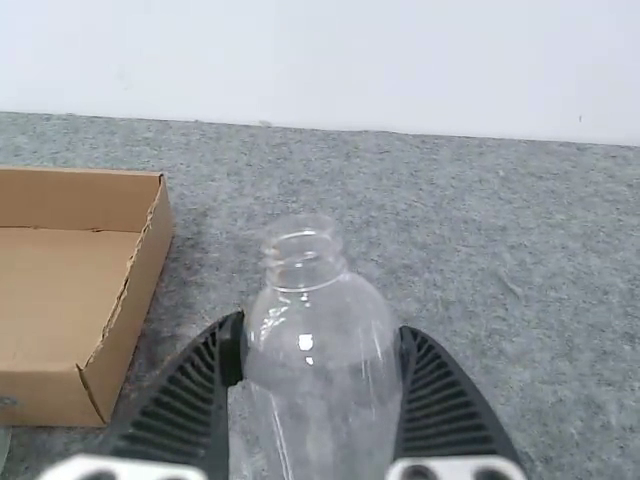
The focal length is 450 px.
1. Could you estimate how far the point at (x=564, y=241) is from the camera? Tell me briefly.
The point at (x=564, y=241) sits about 36 cm away.
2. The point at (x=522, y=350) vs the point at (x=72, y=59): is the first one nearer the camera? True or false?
True
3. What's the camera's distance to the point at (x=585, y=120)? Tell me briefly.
Looks like 47 cm.
